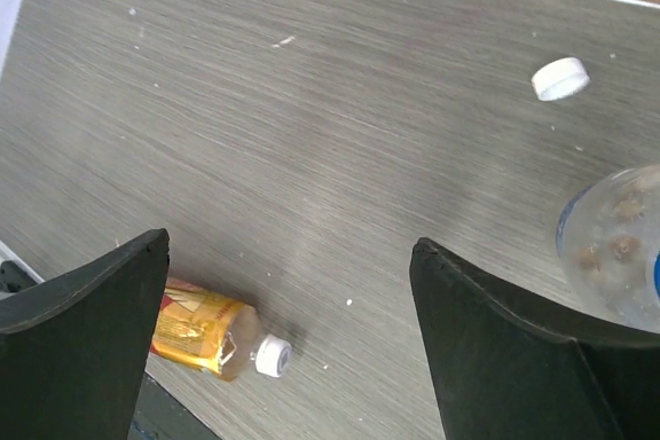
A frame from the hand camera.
Splitting the image down the middle and listing items per half, on which half's list, right or left, does the white cap at <564, 77> not appear?

left

Which one, the bottle at <207, 331> or the white cap at <564, 77>, is not the leftmost of the two?

the white cap

If every pixel's y were replaced by height minus y, which side would the bottle at <207, 331> land on, right or left?

left

If this photo were rotated 180 degrees, which would then sit nearer the top edge, the white cap at <564, 77> or the bottle at <207, 331>?

the bottle

